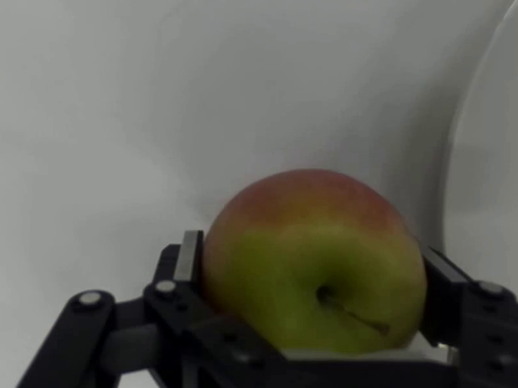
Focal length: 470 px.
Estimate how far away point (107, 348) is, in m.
0.11
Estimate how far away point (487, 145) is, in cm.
18.2
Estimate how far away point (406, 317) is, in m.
0.13
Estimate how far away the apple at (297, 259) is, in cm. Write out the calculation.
Real span ≈ 6.2 cm
Edge pixels: (203, 253), (423, 268)
Apparent span = sqrt((423 - 203)^2 + (268 - 253)^2) = 221 px
Depth = focal length * real span / apparent span = 470 * 6.2 / 221 = 13.2 cm
